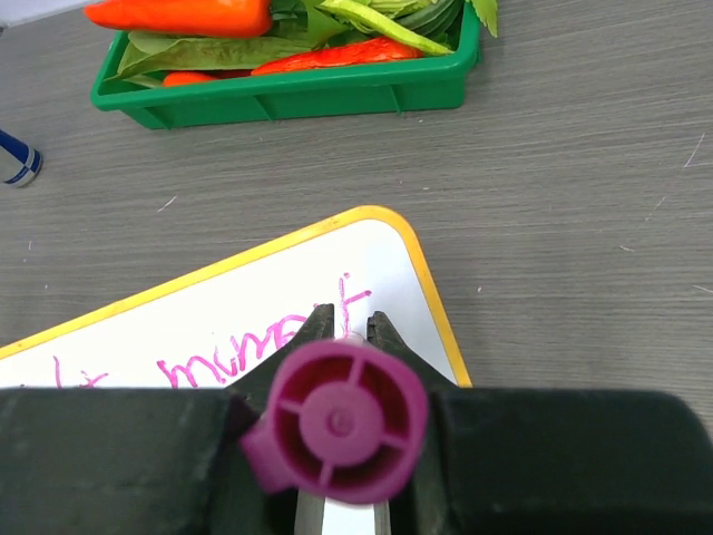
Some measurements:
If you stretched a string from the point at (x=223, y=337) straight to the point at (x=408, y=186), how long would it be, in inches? Approximately 8 in
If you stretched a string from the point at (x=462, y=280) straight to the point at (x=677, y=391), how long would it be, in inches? Approximately 5 in
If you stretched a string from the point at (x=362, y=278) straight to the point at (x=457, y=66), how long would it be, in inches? Approximately 7 in
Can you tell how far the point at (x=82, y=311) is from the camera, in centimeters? Approximately 42 cm
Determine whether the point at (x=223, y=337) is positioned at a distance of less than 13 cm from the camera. No
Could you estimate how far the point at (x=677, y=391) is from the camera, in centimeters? Approximately 24 cm
